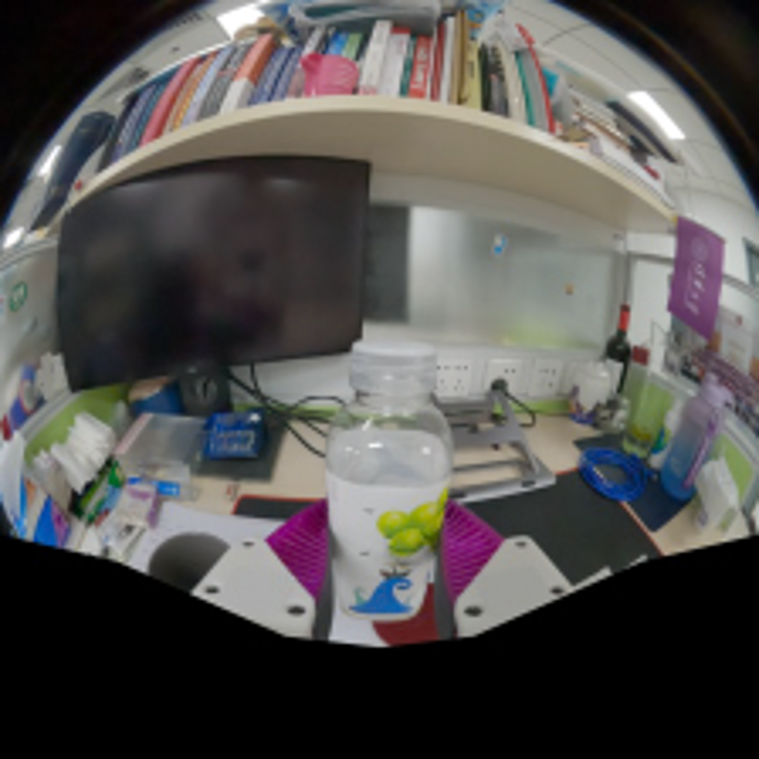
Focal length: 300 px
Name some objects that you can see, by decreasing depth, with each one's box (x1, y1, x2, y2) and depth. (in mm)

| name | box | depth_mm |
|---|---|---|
| white power socket | [529, 359, 562, 396] | 570 |
| white power socket | [485, 359, 532, 396] | 562 |
| white power socket | [437, 359, 471, 396] | 560 |
| dark wine bottle | [607, 305, 630, 393] | 498 |
| blue packet | [203, 410, 268, 461] | 423 |
| black computer monitor | [58, 156, 369, 390] | 337 |

